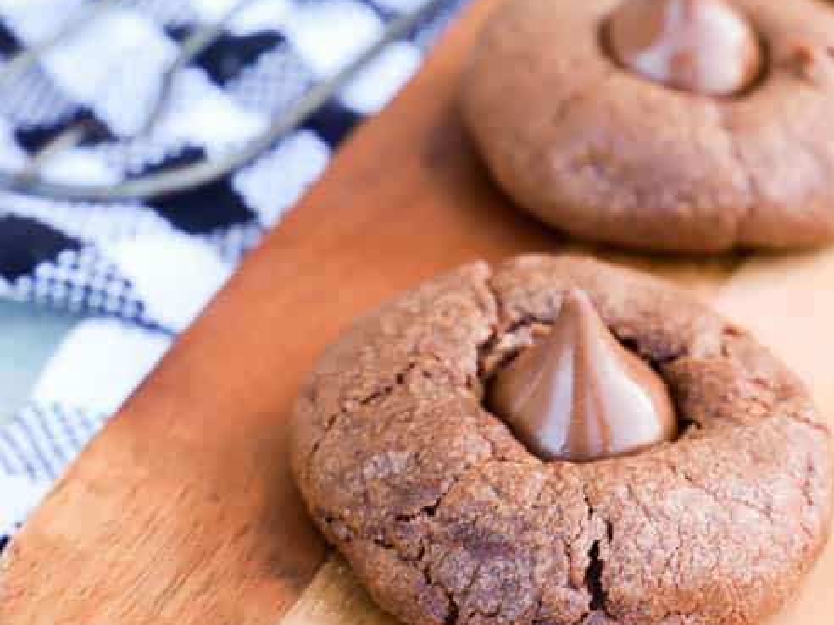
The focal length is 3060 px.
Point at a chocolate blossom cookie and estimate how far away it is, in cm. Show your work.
Location: (565, 464)
Opposite edges: (297, 417), (831, 512)
Size in pixels = √((831 − 297)² + (512 − 417)²) = 542 px
Physical size ≈ 6.1 cm
Distance = focal length × physical size / size in pixels = 3060 × 6.1 / 542 = 34.4 cm
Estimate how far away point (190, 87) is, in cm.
43.3
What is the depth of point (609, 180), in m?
0.391
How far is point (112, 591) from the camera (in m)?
0.345
